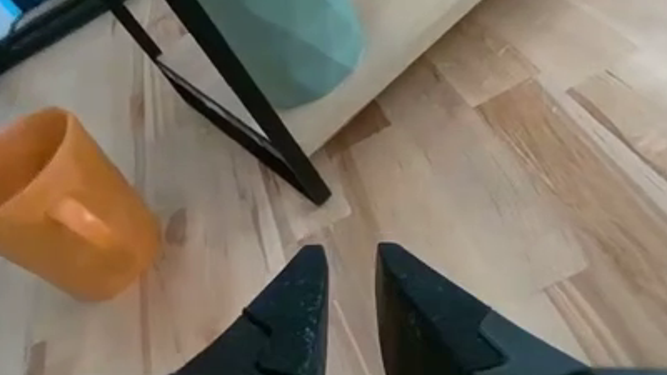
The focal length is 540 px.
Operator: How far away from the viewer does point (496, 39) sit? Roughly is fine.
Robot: 14 inches.
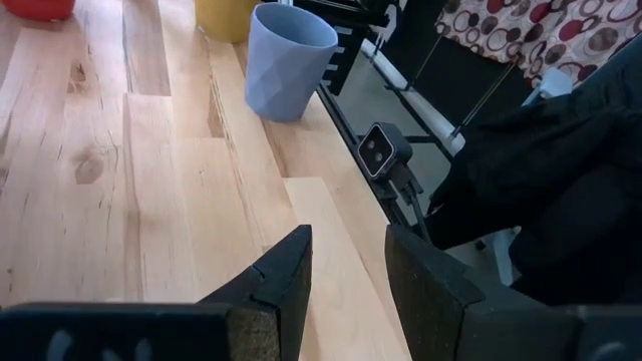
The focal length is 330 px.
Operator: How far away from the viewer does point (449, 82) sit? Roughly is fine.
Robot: 87 inches.
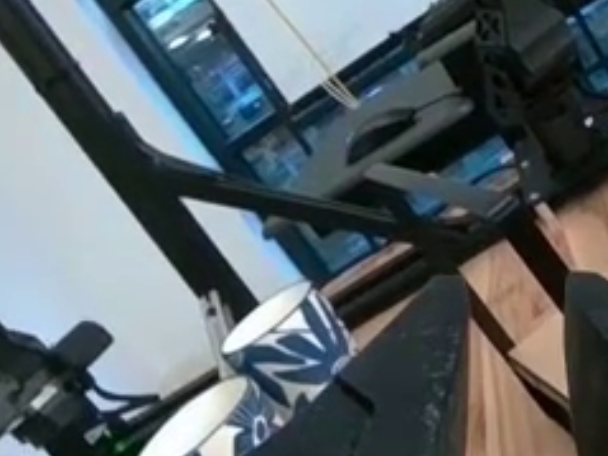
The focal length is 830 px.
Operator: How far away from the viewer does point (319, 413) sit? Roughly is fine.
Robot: 3 inches.
